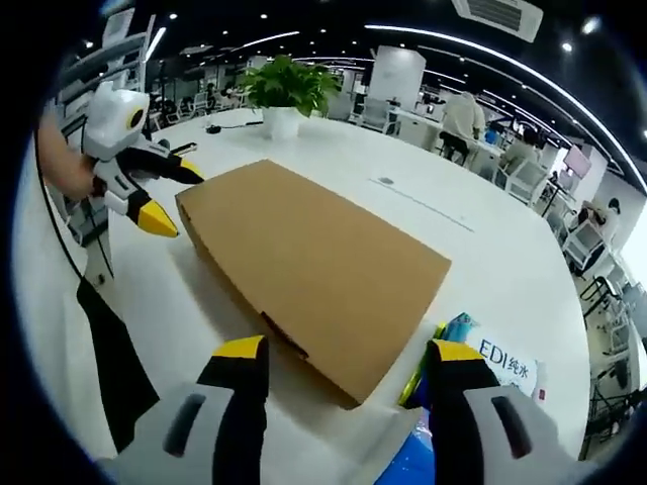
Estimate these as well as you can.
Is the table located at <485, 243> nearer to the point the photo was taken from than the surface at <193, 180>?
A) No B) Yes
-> A) No
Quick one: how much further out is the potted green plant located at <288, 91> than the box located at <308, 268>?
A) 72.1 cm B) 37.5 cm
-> B) 37.5 cm
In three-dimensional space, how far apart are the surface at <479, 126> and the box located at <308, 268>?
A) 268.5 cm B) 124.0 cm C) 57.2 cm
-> A) 268.5 cm
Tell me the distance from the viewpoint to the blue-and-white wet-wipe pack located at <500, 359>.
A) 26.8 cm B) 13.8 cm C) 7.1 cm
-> B) 13.8 cm
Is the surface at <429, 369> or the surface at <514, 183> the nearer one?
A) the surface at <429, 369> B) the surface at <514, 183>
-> A) the surface at <429, 369>
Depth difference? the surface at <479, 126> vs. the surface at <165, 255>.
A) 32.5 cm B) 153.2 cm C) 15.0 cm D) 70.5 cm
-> B) 153.2 cm
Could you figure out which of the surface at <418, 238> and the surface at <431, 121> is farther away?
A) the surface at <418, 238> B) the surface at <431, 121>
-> B) the surface at <431, 121>
